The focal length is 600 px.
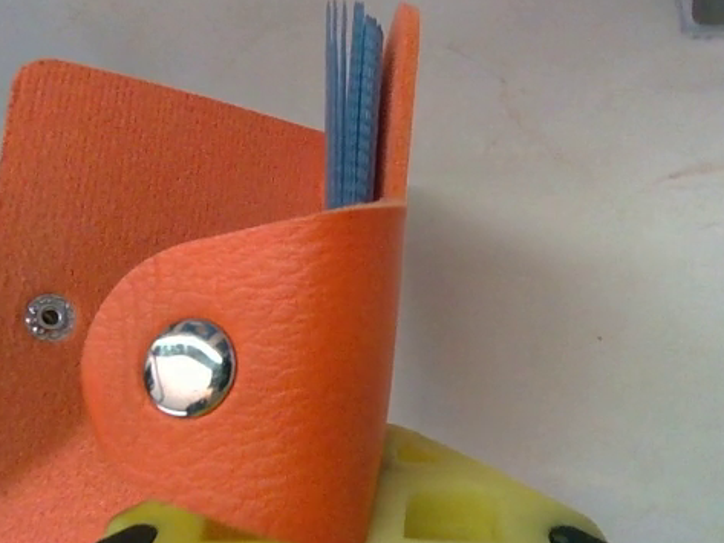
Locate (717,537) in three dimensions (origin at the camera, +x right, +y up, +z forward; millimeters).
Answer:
(70, -52, 122)

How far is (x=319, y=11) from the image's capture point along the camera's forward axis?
0.180m

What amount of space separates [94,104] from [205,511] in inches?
3.20

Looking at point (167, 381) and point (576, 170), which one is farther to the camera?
point (576, 170)

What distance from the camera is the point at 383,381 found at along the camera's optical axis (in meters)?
0.065

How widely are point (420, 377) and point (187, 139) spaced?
3.37 inches

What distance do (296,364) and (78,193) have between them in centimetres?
6.7

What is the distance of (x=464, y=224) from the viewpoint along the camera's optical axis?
0.153m

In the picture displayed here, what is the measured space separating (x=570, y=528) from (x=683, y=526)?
0.077 metres

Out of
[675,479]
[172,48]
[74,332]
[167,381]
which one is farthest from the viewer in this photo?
[172,48]

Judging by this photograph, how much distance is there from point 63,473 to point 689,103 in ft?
0.443

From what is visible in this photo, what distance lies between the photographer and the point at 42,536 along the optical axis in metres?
0.091

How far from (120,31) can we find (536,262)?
0.654ft

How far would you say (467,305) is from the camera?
0.152 m

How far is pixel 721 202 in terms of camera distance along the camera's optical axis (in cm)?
12.0

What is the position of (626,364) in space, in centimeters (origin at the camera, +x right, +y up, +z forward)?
(5.7, -2.0, 13.1)

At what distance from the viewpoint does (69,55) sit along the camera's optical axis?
0.265 m

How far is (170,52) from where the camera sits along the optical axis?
22.2cm

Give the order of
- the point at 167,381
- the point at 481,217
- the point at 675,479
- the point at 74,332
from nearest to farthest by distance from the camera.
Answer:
the point at 167,381, the point at 74,332, the point at 675,479, the point at 481,217

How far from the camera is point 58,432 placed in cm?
9.5

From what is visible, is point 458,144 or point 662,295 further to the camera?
point 458,144

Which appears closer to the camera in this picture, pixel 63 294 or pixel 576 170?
pixel 63 294

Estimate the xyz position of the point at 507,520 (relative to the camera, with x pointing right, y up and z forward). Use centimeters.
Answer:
(1.6, -2.7, 6.7)
